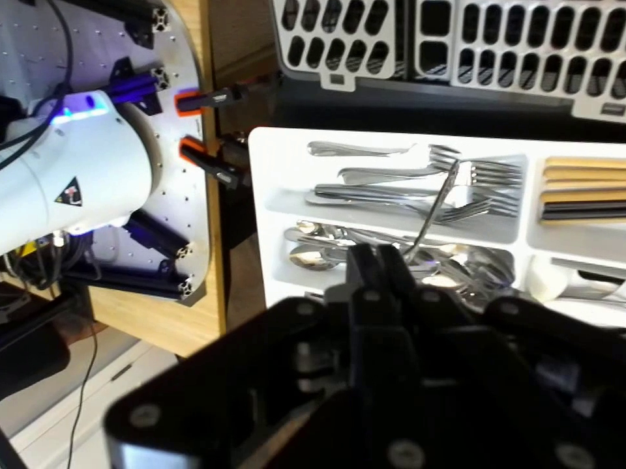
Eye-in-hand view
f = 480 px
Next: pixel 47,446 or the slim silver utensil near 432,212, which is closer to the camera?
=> The slim silver utensil near 432,212.
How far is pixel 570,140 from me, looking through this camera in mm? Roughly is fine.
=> About 420 millimeters.
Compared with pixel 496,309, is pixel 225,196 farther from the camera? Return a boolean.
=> True
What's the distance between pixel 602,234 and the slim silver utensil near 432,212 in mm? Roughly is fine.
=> About 146 millimeters.
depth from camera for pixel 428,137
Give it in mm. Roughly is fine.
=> About 434 millimeters.
